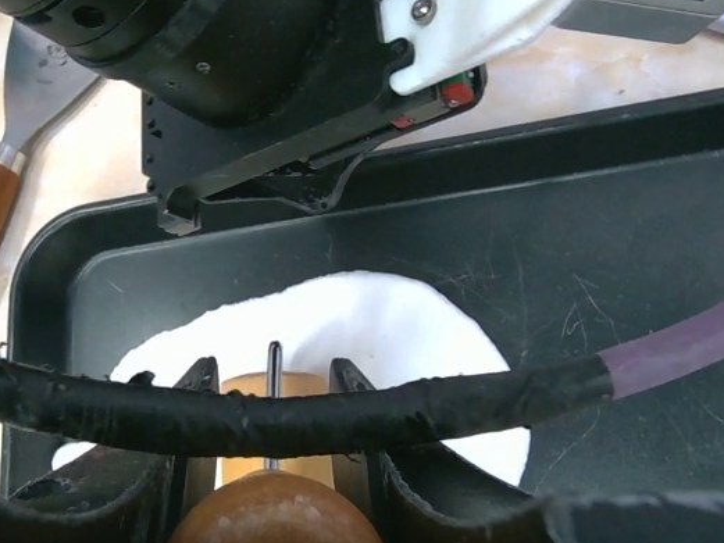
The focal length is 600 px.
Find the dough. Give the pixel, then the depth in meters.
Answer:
(400, 327), 0.239 meters

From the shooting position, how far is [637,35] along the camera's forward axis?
0.133 metres

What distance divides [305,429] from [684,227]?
0.217m

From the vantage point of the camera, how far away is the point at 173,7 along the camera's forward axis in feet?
0.380

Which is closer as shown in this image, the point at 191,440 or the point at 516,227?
the point at 191,440

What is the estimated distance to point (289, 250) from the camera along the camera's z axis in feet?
0.877

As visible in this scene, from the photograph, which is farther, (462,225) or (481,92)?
(462,225)

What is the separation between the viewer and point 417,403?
3.33 inches

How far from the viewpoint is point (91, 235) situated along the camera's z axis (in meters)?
0.274

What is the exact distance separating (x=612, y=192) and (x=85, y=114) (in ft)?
0.841

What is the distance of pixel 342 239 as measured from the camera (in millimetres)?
266

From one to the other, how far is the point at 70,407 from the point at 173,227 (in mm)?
109

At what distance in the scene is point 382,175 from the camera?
0.844ft

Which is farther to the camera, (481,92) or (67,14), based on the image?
(481,92)

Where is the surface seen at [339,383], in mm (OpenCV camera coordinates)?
(-5, 24, 128)

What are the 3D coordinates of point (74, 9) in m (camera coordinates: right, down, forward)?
(-0.054, -0.050, 0.109)

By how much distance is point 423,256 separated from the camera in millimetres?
259

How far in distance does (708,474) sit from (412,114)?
6.82 inches
